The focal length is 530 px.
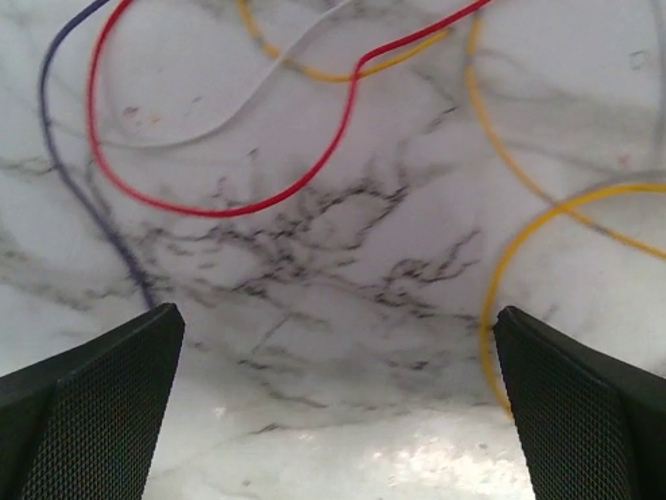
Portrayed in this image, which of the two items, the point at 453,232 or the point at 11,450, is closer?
the point at 11,450

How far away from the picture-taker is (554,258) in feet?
0.486

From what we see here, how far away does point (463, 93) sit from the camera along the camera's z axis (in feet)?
0.479

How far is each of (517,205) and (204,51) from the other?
10.0 cm

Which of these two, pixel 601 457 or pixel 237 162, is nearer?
pixel 601 457

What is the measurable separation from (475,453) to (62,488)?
11.3cm

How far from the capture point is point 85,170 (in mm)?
160

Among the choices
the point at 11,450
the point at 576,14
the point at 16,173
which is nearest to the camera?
the point at 11,450

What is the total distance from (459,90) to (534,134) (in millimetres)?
24

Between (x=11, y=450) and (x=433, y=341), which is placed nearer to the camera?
(x=11, y=450)

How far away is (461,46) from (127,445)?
13.0cm

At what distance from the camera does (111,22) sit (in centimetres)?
15.4

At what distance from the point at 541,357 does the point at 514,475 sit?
6.1 cm

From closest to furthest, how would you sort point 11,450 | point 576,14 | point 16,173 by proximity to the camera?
1. point 11,450
2. point 576,14
3. point 16,173

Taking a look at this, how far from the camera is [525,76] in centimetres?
14.4

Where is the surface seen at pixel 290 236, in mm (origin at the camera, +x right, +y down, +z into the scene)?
(-12, -4, 156)

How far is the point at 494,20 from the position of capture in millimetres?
143

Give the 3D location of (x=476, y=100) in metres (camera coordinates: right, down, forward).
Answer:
(0.040, -0.042, 0.146)

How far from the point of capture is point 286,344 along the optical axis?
16.0 cm

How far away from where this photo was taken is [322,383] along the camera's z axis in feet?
0.524

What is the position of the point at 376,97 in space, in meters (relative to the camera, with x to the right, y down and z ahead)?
(0.012, -0.043, 0.149)

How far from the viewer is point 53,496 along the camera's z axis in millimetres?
86

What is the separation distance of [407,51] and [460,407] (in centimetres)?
10.4
